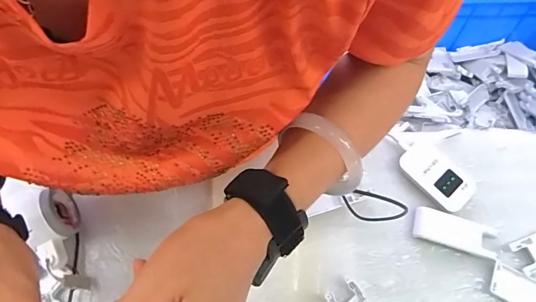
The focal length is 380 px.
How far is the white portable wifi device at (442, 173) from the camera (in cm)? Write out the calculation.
Edge pixels: (406, 150), (467, 203)
Physical size ≈ 10.8 cm
Apparent size = sqrt((467 - 406)^2 + (203 - 150)^2) = 81 px
Distance from the camera = focal length * physical size / apparent size = 380 * 10.8 / 81 = 50.7 cm
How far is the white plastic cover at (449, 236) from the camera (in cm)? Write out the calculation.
Edge pixels: (412, 227), (496, 253)
Physical size ≈ 11.0 cm
Apparent size = sqrt((496 - 412)^2 + (253 - 227)^2) = 88 px
Distance from the camera = focal length * physical size / apparent size = 380 * 11.0 / 88 = 47.5 cm
